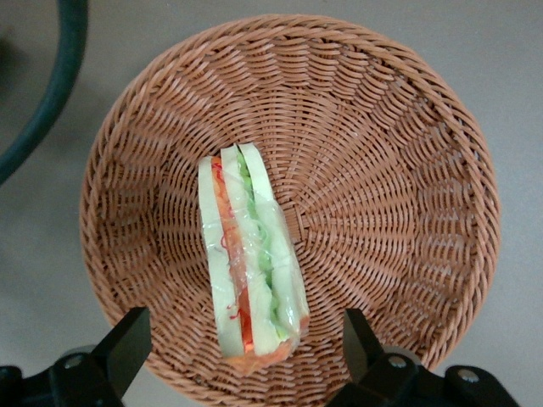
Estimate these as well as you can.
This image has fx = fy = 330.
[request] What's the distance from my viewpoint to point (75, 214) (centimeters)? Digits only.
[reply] 29.2
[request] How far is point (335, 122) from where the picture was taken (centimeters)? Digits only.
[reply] 25.5
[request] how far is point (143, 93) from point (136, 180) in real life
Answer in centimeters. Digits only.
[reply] 6.8
